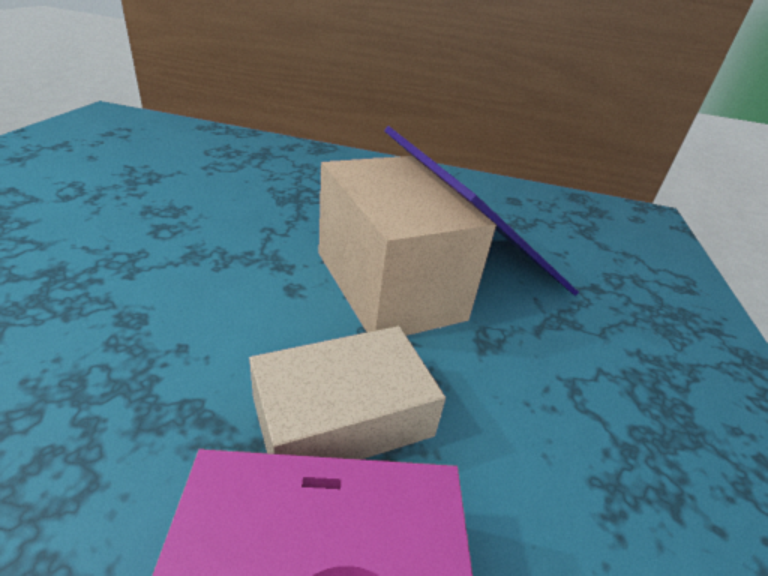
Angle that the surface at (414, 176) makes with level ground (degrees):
0 deg
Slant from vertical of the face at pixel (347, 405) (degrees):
90 deg
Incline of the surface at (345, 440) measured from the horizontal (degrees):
90 deg
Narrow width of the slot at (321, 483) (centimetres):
0.4cm
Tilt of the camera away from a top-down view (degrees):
54 deg
